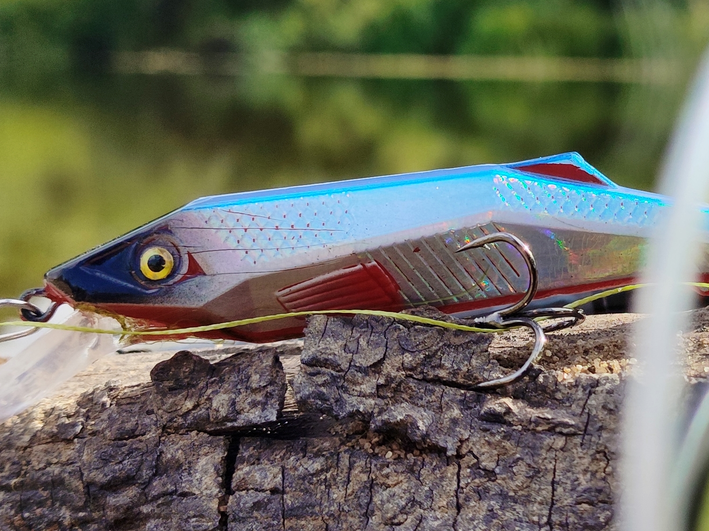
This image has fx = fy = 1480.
viewer distance to the fishing lure located at (391, 262) (cm): 18
